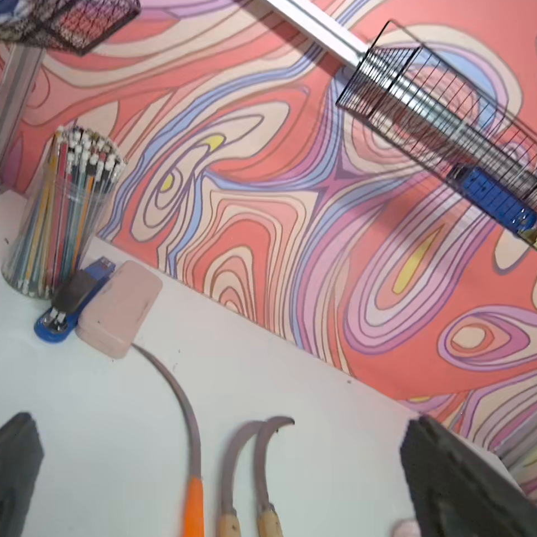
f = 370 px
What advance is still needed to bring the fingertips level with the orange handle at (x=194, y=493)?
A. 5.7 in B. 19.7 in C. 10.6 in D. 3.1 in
A.
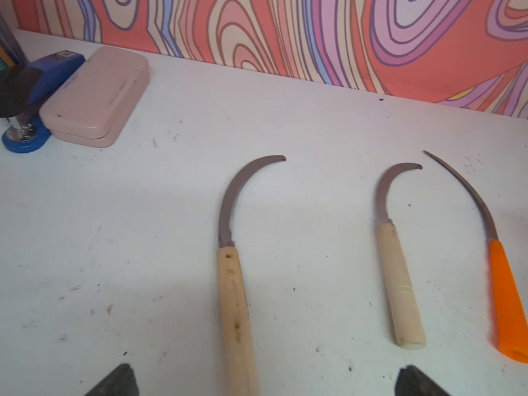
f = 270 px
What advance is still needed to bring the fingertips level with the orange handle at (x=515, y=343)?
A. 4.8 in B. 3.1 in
A.
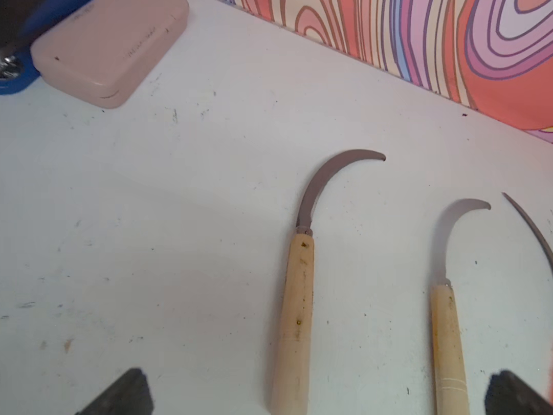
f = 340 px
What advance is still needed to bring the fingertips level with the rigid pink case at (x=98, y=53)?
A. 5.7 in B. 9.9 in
B.
